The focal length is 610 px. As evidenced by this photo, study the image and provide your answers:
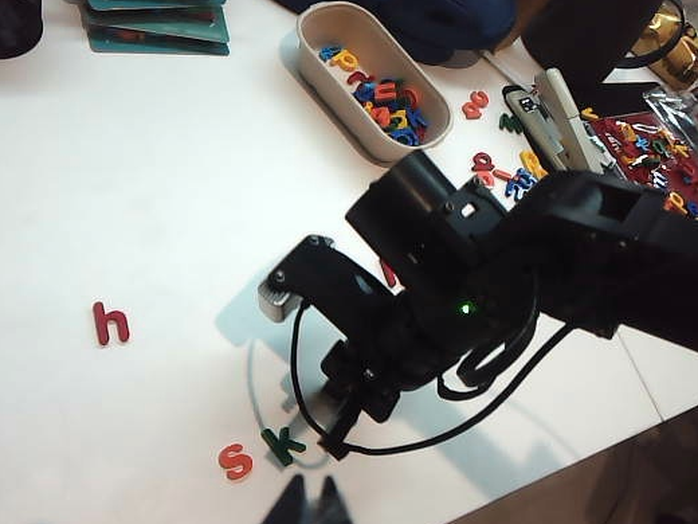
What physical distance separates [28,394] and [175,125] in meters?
0.258

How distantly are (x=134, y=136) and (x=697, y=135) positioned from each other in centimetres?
82.9

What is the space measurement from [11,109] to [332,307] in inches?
12.29

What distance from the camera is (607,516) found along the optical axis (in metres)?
1.381

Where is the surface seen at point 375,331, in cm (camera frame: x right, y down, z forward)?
(1.7, 4.5, 39.6)

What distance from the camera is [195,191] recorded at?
0.532 m

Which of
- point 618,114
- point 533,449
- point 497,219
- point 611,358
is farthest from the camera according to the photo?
point 618,114

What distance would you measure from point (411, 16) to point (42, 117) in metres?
0.396

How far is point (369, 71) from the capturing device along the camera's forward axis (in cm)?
68.2

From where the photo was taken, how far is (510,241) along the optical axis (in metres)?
0.293

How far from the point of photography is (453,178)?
0.673 meters

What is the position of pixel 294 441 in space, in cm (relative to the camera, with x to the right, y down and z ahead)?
(-4.1, 13.6, 46.6)

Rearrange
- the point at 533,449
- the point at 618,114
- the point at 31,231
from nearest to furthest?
1. the point at 31,231
2. the point at 533,449
3. the point at 618,114

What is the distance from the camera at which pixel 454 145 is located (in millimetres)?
699

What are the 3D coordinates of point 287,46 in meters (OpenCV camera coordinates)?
(-0.066, -0.233, 0.659)

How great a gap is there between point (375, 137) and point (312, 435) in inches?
11.53

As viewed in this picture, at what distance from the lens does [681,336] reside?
26.4cm

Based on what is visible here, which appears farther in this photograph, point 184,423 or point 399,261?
point 184,423

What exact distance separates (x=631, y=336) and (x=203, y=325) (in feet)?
1.540

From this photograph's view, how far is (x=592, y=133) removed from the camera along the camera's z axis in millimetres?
803

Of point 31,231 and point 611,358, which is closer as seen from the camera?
point 31,231

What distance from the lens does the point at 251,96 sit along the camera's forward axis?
0.606 meters

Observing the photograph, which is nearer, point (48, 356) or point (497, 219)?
point (497, 219)
